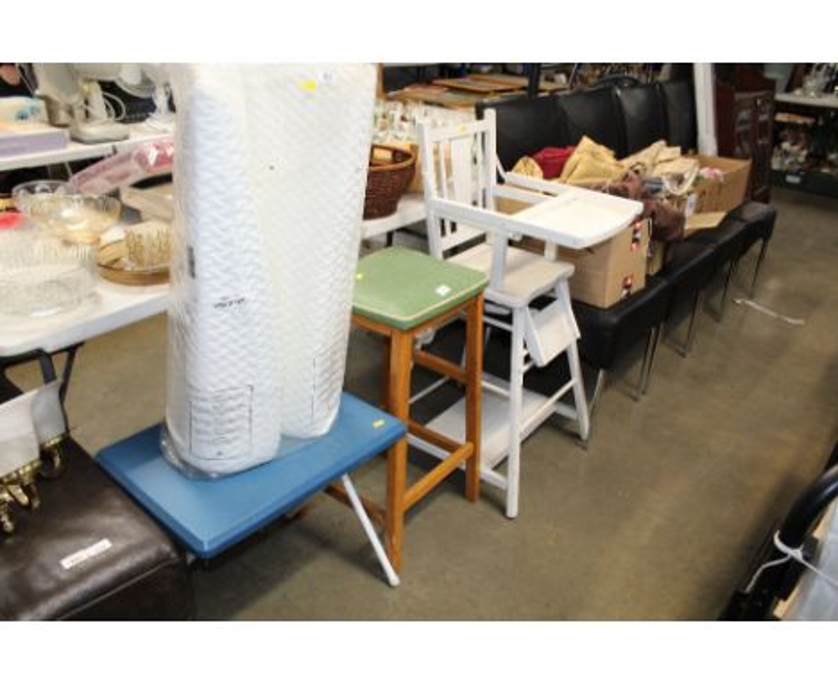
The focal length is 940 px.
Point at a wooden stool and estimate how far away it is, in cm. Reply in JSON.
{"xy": [400, 319], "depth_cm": 212.1}
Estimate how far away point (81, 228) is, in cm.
201.0
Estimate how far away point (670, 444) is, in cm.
295.9
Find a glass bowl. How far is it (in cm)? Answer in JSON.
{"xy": [76, 215], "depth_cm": 203.4}
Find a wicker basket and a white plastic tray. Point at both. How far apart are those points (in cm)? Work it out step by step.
Wicker basket: pixel (387, 179), depth ~ 242.9 cm
White plastic tray: pixel (573, 213), depth ~ 241.2 cm
Offset across the image ~ 48.8 cm
Depth offset = 242.9 - 241.2 = 1.7 cm
Distance = sqrt(offset across the image**2 + depth offset**2) = sqrt(48.8**2 + 1.7**2) = 48.8 cm
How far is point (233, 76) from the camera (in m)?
1.555
